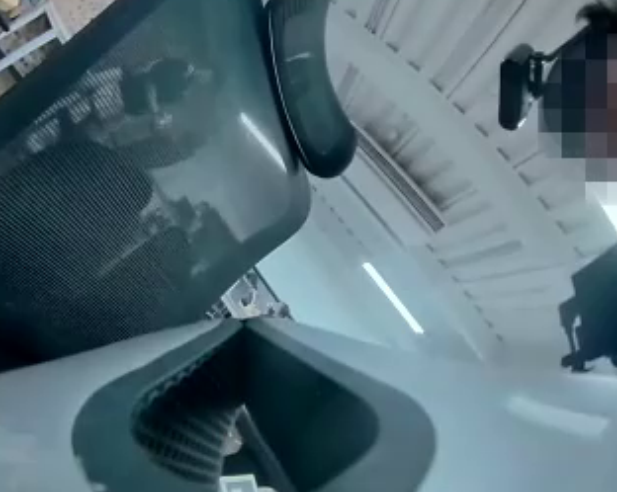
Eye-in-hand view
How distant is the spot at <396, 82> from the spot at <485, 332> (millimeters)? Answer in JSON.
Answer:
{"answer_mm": 3293}
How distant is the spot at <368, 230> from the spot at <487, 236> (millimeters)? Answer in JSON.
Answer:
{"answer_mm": 1512}
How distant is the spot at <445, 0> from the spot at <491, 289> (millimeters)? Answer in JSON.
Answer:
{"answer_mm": 2896}
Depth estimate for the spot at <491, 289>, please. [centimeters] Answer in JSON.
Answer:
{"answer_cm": 330.0}
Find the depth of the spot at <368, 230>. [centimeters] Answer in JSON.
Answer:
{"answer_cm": 402.8}
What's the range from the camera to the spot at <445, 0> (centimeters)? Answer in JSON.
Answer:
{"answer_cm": 157.4}
